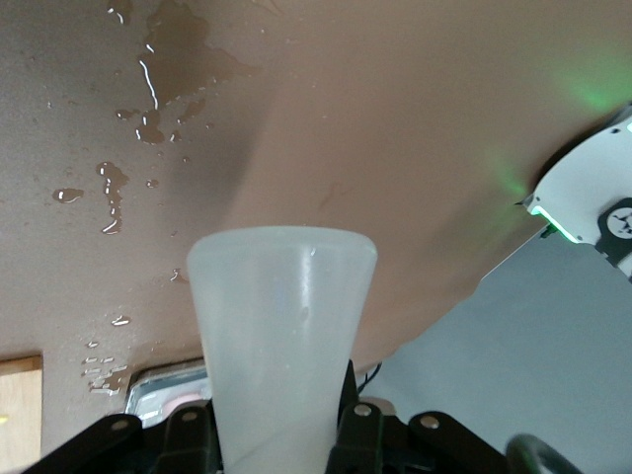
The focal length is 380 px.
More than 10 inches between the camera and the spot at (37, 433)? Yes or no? yes
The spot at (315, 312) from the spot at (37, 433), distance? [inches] 22.8 inches
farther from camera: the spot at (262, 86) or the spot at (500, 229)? the spot at (500, 229)
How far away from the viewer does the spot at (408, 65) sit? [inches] 11.4 inches
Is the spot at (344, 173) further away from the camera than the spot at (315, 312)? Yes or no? yes
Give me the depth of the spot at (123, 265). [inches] 13.3 inches
